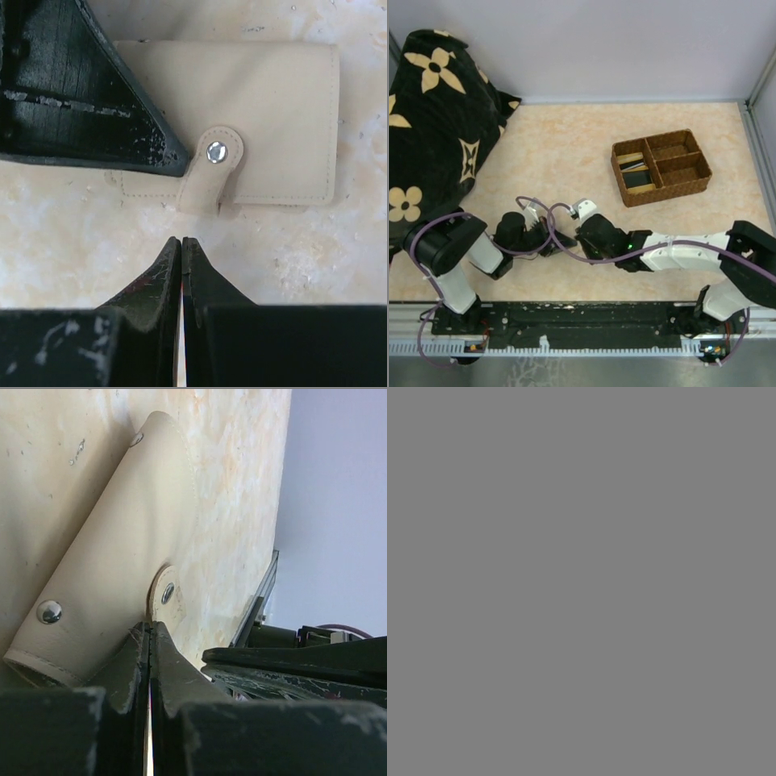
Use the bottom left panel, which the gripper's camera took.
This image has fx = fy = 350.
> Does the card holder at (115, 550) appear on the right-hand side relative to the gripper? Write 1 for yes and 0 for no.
0
